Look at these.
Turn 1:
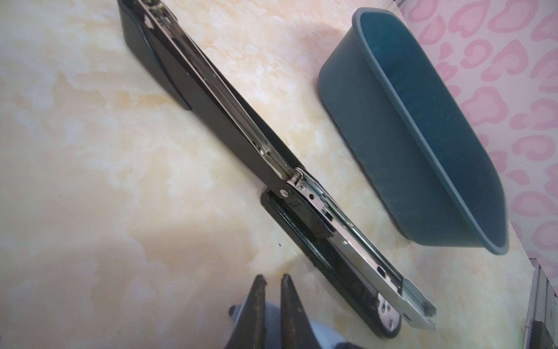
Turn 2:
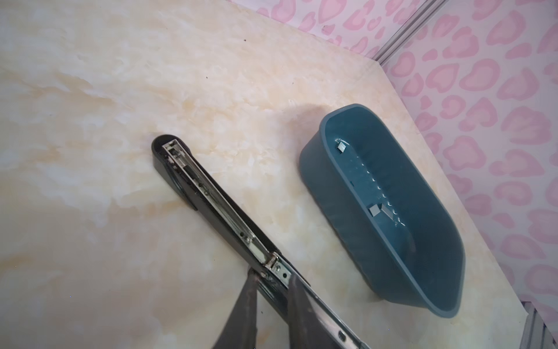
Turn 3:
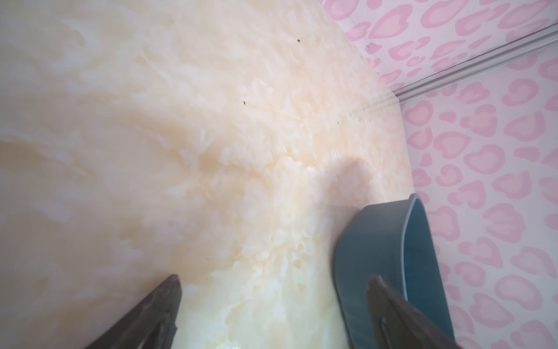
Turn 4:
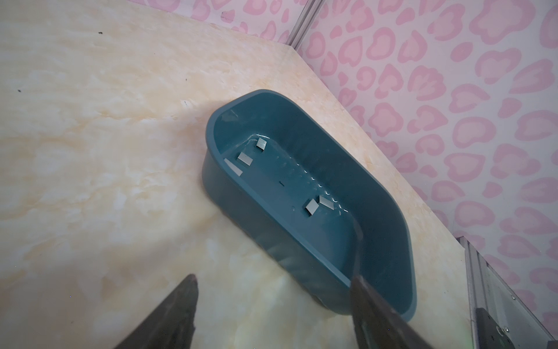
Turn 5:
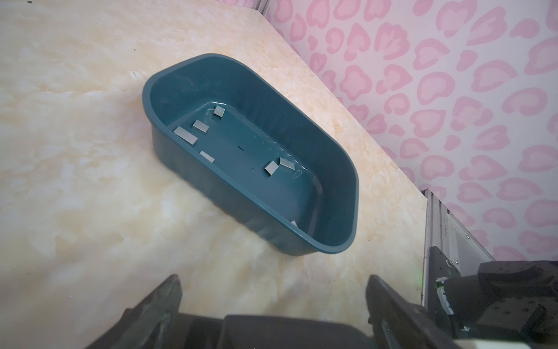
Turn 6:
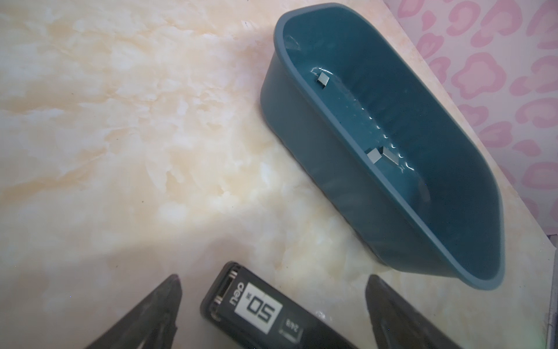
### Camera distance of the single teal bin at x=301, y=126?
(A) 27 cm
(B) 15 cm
(B)

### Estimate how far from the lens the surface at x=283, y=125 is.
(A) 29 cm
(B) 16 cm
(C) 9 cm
(B)

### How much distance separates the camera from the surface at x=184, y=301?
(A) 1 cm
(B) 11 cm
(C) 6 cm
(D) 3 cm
(B)

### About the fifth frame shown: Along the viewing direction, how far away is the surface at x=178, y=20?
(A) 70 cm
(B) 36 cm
(B)

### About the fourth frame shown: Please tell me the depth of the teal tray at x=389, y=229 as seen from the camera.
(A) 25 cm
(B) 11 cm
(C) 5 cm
(A)

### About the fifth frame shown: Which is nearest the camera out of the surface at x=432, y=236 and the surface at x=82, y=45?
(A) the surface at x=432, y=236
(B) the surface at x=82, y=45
(B)

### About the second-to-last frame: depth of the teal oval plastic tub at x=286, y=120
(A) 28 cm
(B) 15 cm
(A)

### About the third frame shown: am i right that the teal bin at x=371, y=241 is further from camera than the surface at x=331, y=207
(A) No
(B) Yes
(A)

